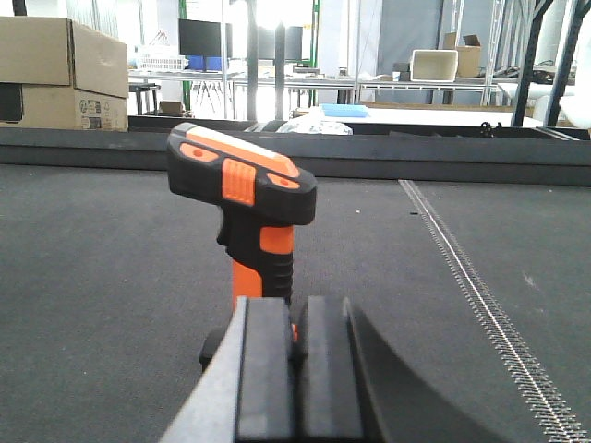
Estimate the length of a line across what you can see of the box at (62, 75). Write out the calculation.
Actual size: about 21.6 cm
Edges: (62, 127), (64, 18)
Size in the image = sqrt((64 - 62)^2 + (127 - 18)^2) = 109 px
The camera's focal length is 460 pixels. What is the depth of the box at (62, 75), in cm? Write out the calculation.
Distance = focal length * actual size / size in the image = 460 * 21.6 / 109 = 91.2 cm
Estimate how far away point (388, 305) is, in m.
0.465
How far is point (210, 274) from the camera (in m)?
0.520
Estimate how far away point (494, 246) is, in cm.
61.5
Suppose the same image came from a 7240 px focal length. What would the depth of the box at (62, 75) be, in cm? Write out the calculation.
Distance = focal length * actual size / size in the image = 7240 * 21.6 / 109 = 1434.7 cm
